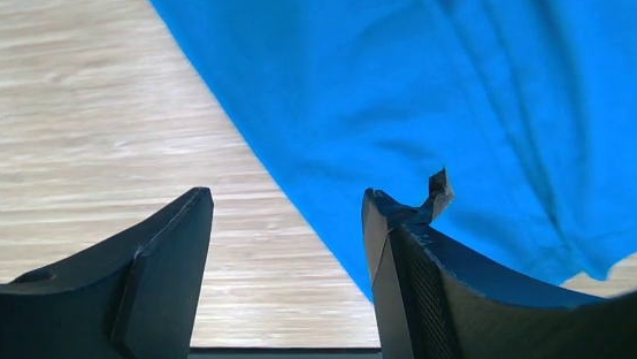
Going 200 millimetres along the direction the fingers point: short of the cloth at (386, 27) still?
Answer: nope
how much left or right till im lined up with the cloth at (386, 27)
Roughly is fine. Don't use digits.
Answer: fifty millimetres right
